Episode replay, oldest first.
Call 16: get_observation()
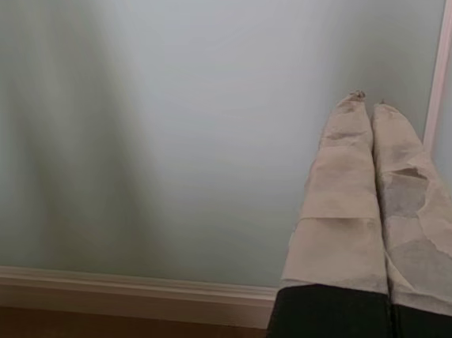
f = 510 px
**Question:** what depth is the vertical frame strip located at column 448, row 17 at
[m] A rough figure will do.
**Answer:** 0.51

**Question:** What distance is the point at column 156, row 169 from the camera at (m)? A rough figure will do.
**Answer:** 0.74

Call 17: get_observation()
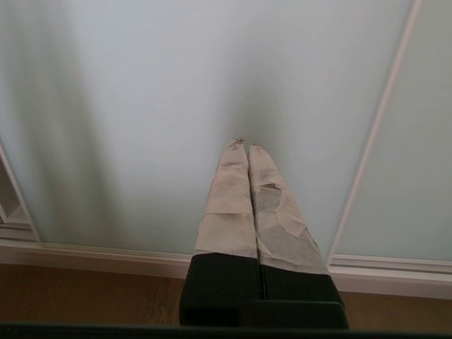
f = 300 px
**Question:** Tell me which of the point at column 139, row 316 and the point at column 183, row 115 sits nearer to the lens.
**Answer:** point at column 183, row 115

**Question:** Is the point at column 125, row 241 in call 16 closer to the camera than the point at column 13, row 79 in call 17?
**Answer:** nope

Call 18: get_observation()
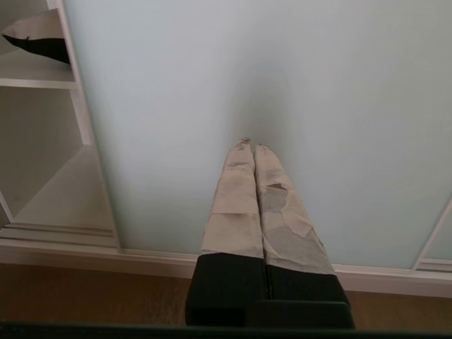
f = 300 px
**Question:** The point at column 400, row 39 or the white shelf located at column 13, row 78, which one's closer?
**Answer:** point at column 400, row 39

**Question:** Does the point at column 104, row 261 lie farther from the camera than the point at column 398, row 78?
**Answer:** yep

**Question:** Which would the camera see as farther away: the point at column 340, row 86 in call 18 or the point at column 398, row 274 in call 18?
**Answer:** point at column 398, row 274 in call 18

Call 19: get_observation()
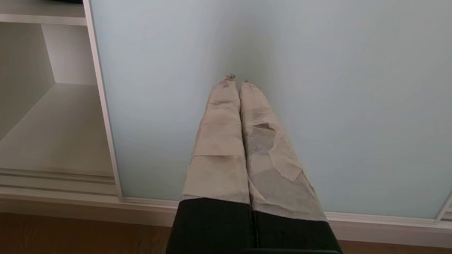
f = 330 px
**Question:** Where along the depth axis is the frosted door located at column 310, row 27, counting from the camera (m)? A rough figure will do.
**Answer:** 0.55

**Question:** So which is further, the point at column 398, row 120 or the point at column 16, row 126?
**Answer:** point at column 16, row 126

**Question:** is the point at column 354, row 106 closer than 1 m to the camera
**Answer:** yep

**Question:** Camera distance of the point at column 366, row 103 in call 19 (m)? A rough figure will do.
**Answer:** 0.63

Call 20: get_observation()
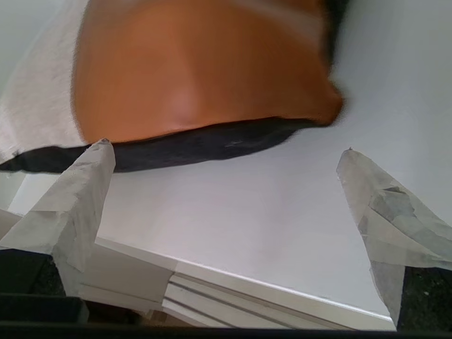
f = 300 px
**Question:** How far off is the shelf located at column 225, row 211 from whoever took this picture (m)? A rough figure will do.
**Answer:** 0.22

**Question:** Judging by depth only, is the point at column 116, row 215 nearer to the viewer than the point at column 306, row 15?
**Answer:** nope

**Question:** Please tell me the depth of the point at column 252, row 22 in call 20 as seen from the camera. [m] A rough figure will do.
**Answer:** 0.17

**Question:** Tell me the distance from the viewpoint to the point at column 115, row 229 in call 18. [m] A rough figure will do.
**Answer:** 0.79

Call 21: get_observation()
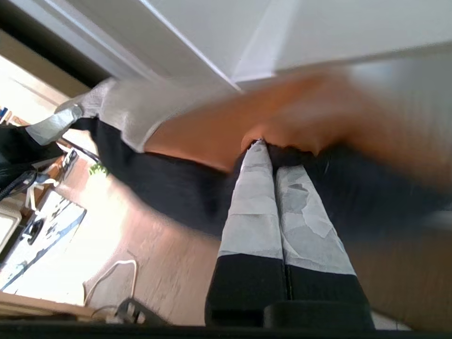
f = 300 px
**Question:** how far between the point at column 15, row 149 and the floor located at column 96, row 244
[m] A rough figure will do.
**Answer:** 2.31

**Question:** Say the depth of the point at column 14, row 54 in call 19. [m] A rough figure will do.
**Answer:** 0.96

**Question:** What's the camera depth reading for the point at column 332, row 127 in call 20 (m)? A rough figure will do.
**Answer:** 0.20

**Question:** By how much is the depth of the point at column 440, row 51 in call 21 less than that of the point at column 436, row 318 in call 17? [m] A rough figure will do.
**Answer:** 0.36

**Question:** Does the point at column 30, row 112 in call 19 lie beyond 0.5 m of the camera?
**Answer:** yep

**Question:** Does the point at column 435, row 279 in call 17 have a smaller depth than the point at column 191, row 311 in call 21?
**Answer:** yep

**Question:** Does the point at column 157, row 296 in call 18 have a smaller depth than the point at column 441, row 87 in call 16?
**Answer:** nope

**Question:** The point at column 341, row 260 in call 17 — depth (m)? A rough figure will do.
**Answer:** 0.76

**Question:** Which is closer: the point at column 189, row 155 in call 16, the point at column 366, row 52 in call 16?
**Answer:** point at column 366, row 52 in call 16

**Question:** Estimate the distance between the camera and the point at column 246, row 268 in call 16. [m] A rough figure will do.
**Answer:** 0.81

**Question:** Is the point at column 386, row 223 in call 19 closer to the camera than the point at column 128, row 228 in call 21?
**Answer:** yep

